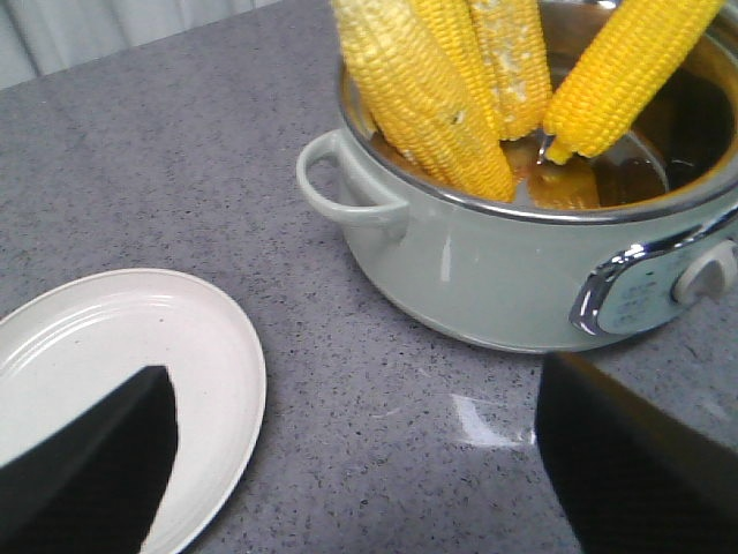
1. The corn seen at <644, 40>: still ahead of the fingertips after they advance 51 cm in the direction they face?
no
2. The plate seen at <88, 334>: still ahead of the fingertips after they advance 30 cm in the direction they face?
no
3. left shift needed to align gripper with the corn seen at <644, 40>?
no
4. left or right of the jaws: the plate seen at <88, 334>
left
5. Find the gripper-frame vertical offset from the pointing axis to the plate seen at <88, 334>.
11.8 cm down
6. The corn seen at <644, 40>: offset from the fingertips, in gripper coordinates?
16.7 cm right, 6.3 cm up, 24.3 cm forward
